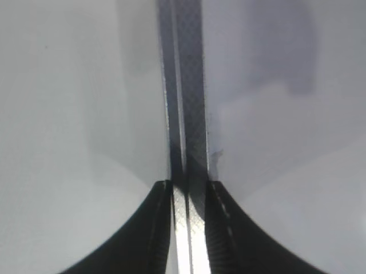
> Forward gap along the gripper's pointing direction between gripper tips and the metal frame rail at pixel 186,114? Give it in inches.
0.6 inches
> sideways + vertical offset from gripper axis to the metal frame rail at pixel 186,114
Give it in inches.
left by 0.0 inches and up by 1.3 inches
